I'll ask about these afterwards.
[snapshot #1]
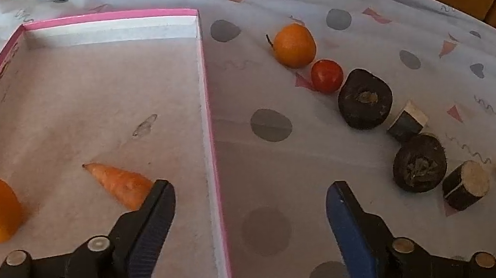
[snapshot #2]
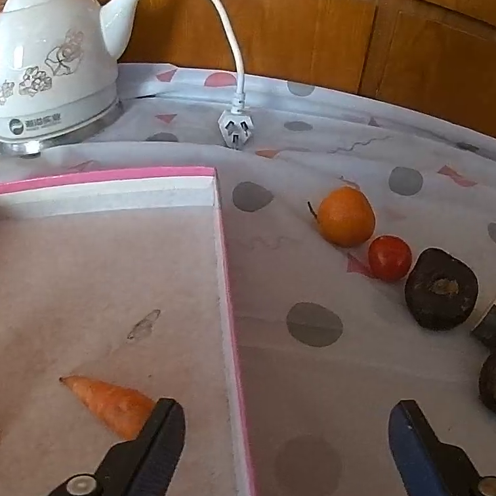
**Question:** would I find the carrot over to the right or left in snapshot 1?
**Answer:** left

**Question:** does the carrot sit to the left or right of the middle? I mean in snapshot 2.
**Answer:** left

